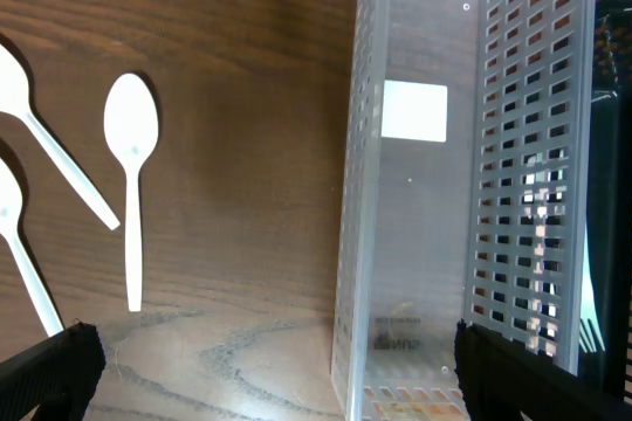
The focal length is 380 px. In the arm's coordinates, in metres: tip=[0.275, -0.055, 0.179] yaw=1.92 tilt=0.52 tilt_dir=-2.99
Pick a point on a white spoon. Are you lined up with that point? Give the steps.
White spoon: pixel (132, 130)
Spot straight below the gripper: (243, 268)
Error right in the image ≈ -0.083 m
Error up in the image ≈ 0.100 m
Image right, in the arm's axes = (cos(yaw), sin(yaw)) = (cos(1.92), sin(1.92)) = (-0.342, 0.940)
Image up, in the arm's axes = (-sin(yaw), cos(yaw)) = (-0.940, -0.342)
Move = error right × image right + error up × image up = -0.083 × (-0.342, 0.940) + 0.100 × (-0.940, -0.342) = (-0.066, -0.112) m
New position = tip + move = (0.275, -0.055) + (-0.066, -0.112) = (0.209, -0.167) m
Distance to move = √((-0.066)² + (-0.112)²) = 0.130 m
Lined up (within 0.02 m)? 0.130 ≥ 0.02, so no
